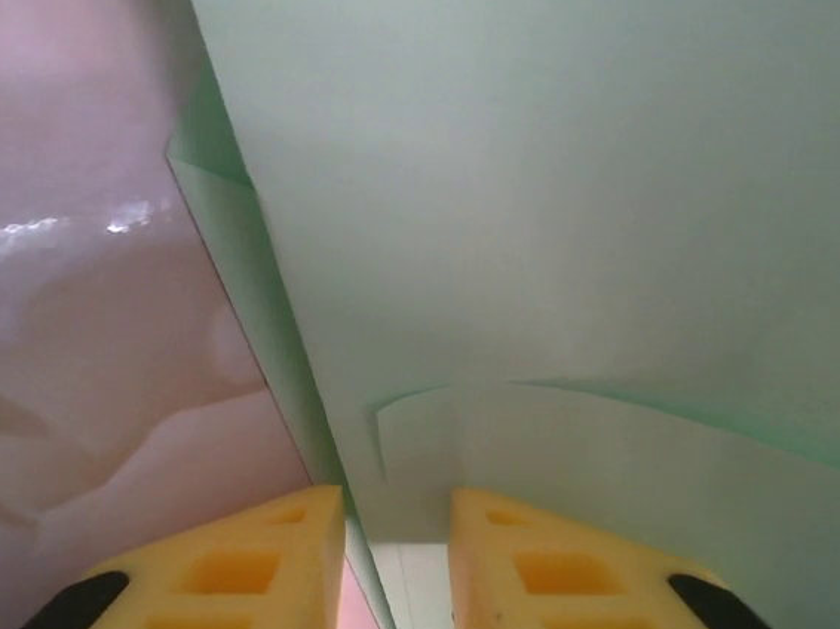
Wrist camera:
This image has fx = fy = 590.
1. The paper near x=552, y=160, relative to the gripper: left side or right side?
right
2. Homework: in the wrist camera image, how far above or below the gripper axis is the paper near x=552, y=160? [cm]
5.6 up
